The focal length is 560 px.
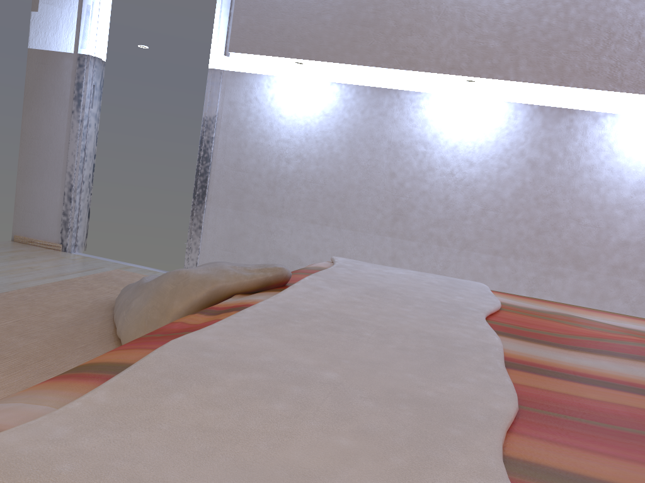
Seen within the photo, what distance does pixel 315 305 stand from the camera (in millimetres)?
1156

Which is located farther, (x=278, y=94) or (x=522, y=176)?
(x=278, y=94)

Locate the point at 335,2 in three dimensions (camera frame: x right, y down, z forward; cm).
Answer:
(7, -127, 296)

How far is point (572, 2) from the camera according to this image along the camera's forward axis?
2675 mm

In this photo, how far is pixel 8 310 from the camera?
145cm

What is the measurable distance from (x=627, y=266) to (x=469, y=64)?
1329mm

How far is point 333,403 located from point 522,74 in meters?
2.52

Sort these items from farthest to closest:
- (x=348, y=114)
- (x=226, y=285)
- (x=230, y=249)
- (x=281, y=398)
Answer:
(x=230, y=249) > (x=348, y=114) > (x=226, y=285) > (x=281, y=398)

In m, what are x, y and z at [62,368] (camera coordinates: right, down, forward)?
(-0.54, 0.26, 1.15)

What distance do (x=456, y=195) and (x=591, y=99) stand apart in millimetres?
836

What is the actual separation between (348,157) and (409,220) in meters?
0.50

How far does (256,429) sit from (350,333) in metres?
0.43

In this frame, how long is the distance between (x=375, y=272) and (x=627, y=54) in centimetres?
188

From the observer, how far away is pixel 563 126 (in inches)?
115

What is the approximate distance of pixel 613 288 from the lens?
2.93 metres

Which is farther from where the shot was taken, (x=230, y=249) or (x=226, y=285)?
(x=230, y=249)

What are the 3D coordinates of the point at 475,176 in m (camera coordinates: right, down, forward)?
(0.84, -0.36, 3.06)

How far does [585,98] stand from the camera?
2895mm

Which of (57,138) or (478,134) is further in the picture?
(57,138)

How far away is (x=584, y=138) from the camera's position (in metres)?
2.91

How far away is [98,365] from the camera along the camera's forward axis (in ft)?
2.46

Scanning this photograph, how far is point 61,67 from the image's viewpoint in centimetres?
367

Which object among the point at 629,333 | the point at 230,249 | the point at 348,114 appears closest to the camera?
the point at 629,333
